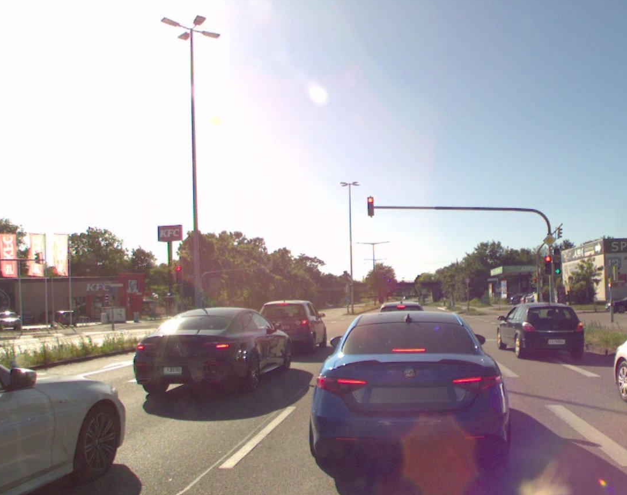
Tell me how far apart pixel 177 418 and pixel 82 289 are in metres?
75.9

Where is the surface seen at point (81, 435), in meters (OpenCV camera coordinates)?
(-1.88, 1.57, 4.94)

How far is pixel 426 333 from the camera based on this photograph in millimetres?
4885

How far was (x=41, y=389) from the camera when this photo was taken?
4585 mm

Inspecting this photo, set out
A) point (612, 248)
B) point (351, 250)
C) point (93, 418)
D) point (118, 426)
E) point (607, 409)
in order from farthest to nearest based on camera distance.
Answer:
point (351, 250), point (612, 248), point (607, 409), point (118, 426), point (93, 418)

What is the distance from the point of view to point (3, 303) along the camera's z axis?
73965 mm

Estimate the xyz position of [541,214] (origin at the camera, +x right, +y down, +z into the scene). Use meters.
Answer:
(10.13, -1.47, 23.64)

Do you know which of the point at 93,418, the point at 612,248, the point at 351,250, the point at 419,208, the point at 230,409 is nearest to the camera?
the point at 93,418

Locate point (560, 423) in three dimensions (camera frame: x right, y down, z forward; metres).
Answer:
(3.08, 2.13, 6.39)

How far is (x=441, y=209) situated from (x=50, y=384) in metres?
21.4

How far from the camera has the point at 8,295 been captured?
74.3 meters

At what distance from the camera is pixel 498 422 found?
14.3 feet

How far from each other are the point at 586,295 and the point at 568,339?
42330 millimetres

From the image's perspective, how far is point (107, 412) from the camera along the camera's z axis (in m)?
5.35

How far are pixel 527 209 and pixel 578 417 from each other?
61.2 feet

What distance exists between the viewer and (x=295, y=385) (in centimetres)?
1016

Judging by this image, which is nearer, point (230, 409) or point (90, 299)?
point (230, 409)

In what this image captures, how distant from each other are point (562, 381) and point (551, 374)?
1021 mm

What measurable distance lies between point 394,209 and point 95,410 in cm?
2058

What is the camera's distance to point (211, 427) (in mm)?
7000

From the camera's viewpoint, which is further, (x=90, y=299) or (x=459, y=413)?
(x=90, y=299)

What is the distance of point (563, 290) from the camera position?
52.0 m

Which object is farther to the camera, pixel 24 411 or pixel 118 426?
pixel 118 426
